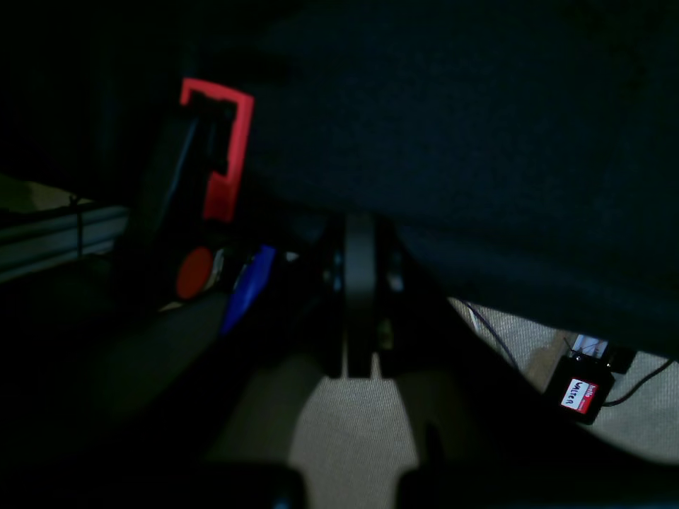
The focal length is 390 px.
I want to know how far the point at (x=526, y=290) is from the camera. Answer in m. approx. 0.151 m
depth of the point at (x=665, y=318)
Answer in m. approx. 0.140 m
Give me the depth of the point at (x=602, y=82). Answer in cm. approx. 12.4 cm
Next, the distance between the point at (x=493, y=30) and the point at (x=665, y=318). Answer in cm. approx. 12.4 cm
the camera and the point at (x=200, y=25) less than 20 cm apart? yes
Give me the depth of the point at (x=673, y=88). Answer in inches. approx. 4.7 in
